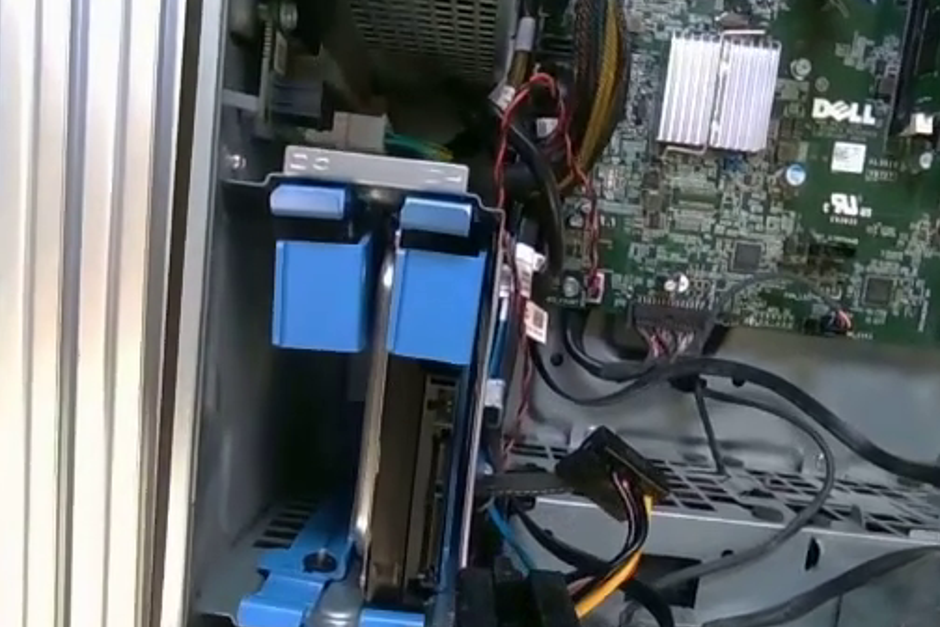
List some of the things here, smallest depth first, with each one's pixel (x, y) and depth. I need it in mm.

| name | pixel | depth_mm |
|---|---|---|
| black cable | [547, 209] | 237 |
| black cable | [765, 547] | 244 |
| silver heatsink | [720, 90] | 298 |
| black cable | [758, 280] | 306 |
| black cable | [571, 323] | 319 |

